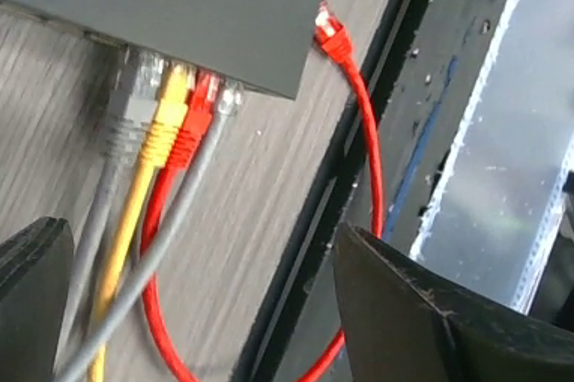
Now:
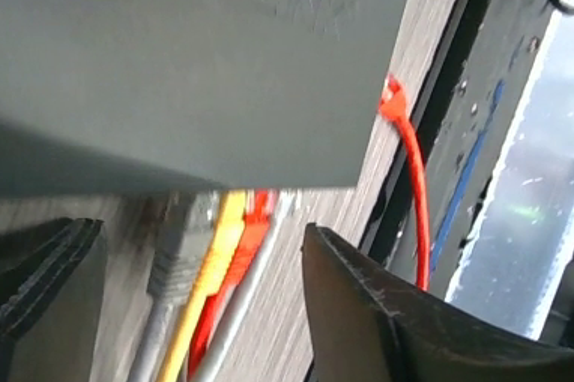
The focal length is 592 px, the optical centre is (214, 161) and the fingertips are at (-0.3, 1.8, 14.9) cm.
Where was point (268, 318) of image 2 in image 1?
[220, 231]
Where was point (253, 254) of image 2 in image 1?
[198, 142]
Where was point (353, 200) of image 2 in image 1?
[305, 137]
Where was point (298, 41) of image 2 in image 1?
out of view
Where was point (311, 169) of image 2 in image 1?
[249, 69]
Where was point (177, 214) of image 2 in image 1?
[125, 82]
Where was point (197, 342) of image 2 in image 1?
[149, 220]
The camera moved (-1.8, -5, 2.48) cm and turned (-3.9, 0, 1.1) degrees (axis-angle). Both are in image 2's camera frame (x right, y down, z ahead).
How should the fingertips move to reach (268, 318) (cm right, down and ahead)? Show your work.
Match in image 1: (220, 231)
Lens distortion: small
Corrected for the turn = (220, 231) rotated by (3.9, 0, -1.1) degrees = (221, 190)
Shift in y = 190 - 318 = -128 px
Pixels from centre = 190 - 161 = 29 px
Depth = (focal length * move down - pixels from centre * move ahead) / shift = (592 * (-5) - 29 * 2.48) / (-128) = (-2960 - 71.92) / (-128) = -3031.92 / (-128) = 23.7 cm
Right of the camera = (x - centre x) * depth / focal length = (268 - 214) * 23.7 / 592 = 2.2 cm
Down from the camera = (y - centre y) * depth / focal length = (318 - 161) * 23.7 / 592 = 6.3 cm
From the fingertips = (right, down, depth) - fingertips = (2.2, 6.3, 23.7) - (-0.3, 1.8, 14.9) = (2.5, 4.5, 8.8) cm
Between the fingers? no
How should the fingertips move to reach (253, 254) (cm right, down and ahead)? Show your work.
Match in image 1: (198, 142)
Lens distortion: small
Corrected for the turn = (198, 142) rotated by (3.9, 0, -1.1) degrees = (197, 102)
Shift in y = 102 - 254 = -152 px
Pixels from centre = 102 - 161 = -59 px
Depth = (focal length * move down - pixels from centre * move ahead) / shift = (592 * (-5) - (-59) * 2.48) / (-152) = (-2960 - (-146.32)) / (-152) = -2813.68 / (-152) = 18.5 cm
Right of the camera = (x - centre x) * depth / focal length = (253 - 214) * 18.5 / 592 = 1.2 cm
Down from the camera = (y - centre y) * depth / focal length = (254 - 161) * 18.5 / 592 = 2.9 cm
From the fingertips = (right, down, depth) - fingertips = (1.2, 2.9, 18.5) - (-0.3, 1.8, 14.9) = (1.5, 1.1, 3.6) cm
Between the fingers? no
